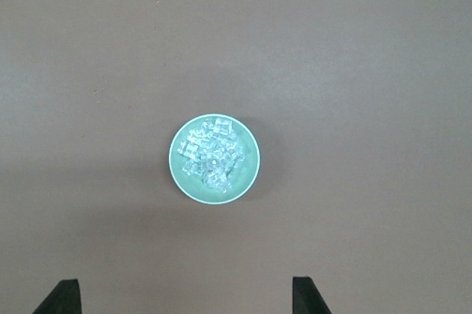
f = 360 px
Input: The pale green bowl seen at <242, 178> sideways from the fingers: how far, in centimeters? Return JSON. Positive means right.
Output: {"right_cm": 6.4}
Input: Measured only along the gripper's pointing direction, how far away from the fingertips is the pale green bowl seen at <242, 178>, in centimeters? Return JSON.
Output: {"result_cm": 39.2}
